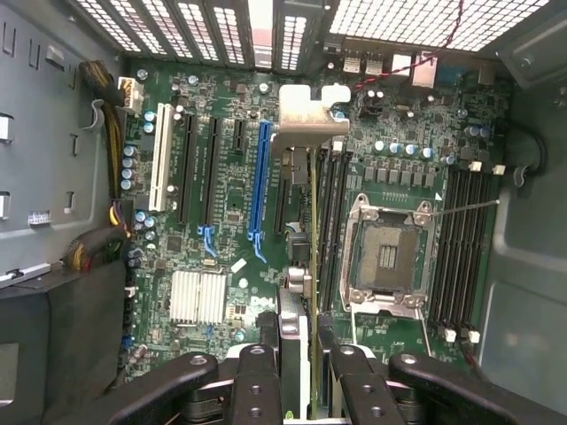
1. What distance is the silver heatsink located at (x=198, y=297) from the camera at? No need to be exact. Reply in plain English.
29 cm, roughly.
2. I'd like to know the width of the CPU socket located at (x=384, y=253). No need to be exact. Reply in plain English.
That'd be about 8 cm.
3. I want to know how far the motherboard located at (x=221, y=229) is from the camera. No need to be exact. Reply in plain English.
The camera is 30 cm from the motherboard located at (x=221, y=229).
